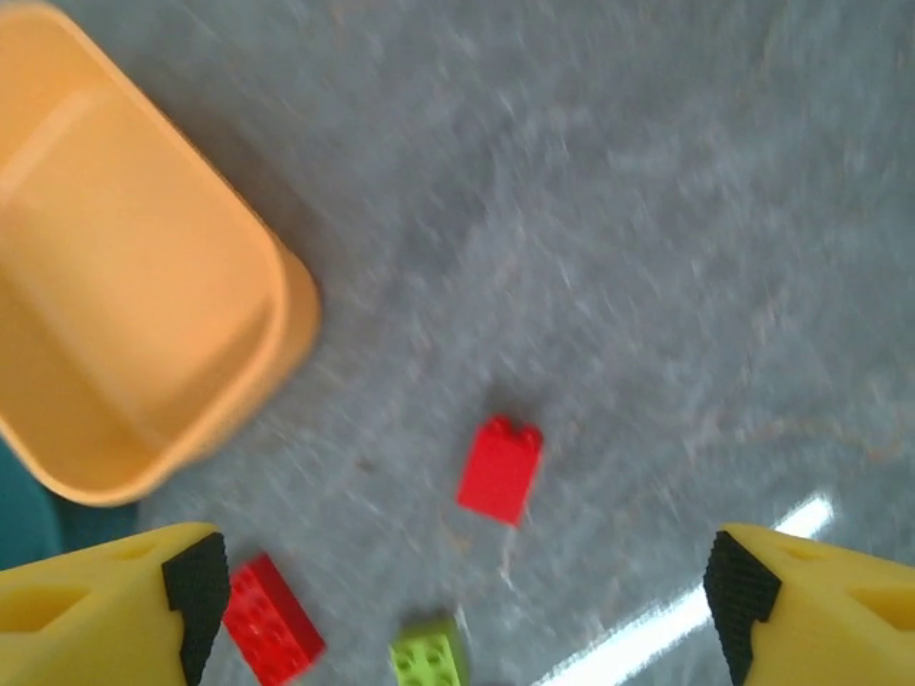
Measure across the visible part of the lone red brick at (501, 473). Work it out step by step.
Actual span ≈ 3.4 cm
Endpoints: (464, 461), (534, 484)
Apparent span = √((534 − 464)² + (484 − 461)²) = 74 px
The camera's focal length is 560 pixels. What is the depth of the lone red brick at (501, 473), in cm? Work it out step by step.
Distance = focal length × actual span ÷ apparent span = 560 × 3.4 ÷ 74 = 25.7 cm
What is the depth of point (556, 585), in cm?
28.4
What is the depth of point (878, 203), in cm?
25.9
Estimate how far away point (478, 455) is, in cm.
26.3
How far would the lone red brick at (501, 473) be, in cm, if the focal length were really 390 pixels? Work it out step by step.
Distance = focal length × actual span ÷ apparent span = 390 × 3.4 ÷ 74 = 17.9 cm
